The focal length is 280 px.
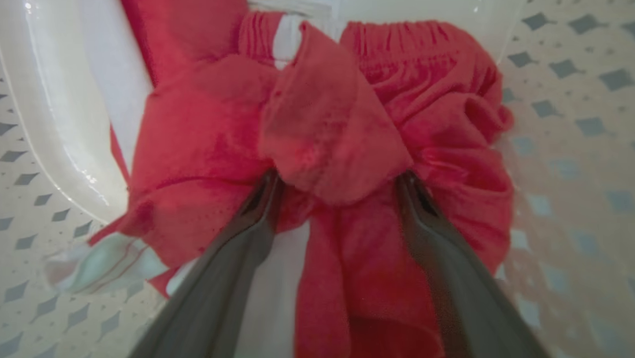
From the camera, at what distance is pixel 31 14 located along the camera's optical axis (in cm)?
9.9

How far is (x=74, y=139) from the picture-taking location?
12.4 centimetres

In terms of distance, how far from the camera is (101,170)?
132 mm

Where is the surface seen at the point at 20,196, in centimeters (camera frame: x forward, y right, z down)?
(10.5, -11.0, 0.6)

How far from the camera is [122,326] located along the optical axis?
4.36 inches

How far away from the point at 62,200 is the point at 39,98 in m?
0.042

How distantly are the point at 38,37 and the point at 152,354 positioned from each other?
0.404ft

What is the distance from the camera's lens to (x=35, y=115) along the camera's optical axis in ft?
0.356

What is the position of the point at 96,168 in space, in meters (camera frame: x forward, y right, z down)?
(0.131, -0.100, -0.005)

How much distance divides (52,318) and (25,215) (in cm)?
3.9

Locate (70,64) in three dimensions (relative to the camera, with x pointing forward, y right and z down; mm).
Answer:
(114, -101, -47)

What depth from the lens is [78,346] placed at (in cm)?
10.1

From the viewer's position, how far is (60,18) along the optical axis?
0.349 feet

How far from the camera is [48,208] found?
115mm

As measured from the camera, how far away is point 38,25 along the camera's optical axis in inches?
4.02
